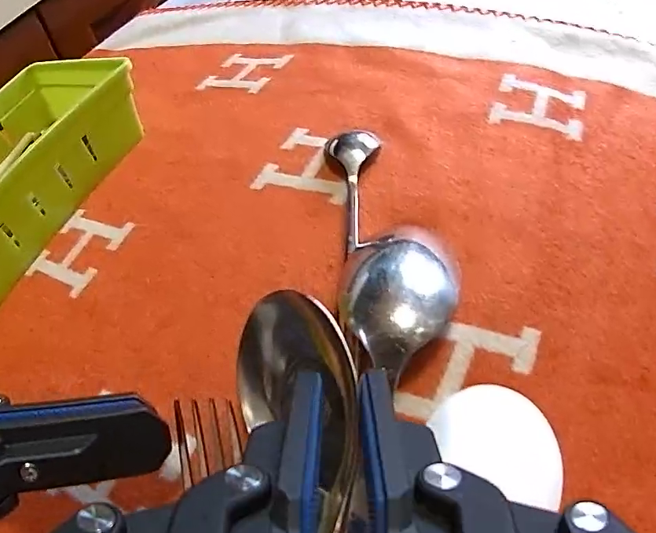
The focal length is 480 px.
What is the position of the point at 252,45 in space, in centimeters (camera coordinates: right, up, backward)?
(-5.2, 15.1, -30.2)

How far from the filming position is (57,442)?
3.90 inches

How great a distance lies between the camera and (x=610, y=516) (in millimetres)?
63

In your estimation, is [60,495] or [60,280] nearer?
[60,495]

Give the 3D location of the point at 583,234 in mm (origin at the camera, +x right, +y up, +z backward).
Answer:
(97, 12, -165)

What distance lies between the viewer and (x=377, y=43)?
0.900ft

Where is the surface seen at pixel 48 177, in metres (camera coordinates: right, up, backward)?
(-0.135, 0.043, -0.201)

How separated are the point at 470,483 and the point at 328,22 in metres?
0.31

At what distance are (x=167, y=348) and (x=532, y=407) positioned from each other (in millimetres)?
124

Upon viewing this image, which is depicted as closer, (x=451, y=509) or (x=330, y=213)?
(x=451, y=509)

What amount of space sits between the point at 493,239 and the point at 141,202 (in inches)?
6.31

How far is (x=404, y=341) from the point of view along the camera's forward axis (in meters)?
0.14

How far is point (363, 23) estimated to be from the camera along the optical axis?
0.30 meters

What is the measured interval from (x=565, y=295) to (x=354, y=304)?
73mm

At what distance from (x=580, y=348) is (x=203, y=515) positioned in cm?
12.4

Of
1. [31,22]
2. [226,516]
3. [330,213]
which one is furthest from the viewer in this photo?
[31,22]

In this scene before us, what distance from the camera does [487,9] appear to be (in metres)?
0.29

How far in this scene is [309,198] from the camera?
0.653ft

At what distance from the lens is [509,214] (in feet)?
0.58

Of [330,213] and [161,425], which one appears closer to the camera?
[161,425]

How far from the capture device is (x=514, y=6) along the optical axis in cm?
29.4

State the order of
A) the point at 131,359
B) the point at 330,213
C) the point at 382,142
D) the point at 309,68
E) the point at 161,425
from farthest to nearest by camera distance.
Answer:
1. the point at 309,68
2. the point at 382,142
3. the point at 330,213
4. the point at 131,359
5. the point at 161,425

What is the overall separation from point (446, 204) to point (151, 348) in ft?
0.41
